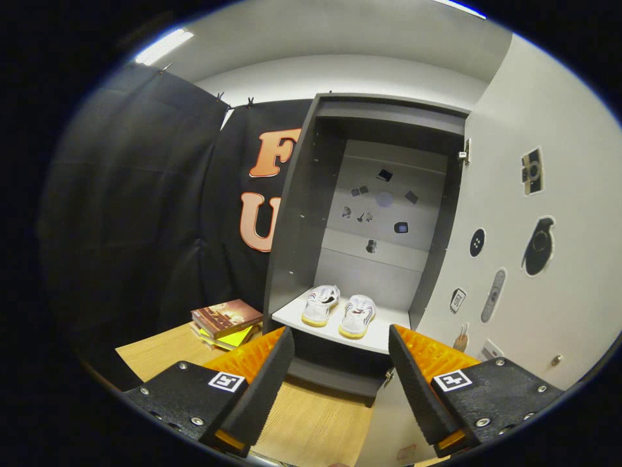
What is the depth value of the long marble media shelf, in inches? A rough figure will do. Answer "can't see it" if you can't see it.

can't see it

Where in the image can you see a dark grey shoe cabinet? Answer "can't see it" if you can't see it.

(303,214)

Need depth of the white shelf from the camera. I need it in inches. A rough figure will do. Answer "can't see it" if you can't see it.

17 inches.

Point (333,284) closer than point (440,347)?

No.

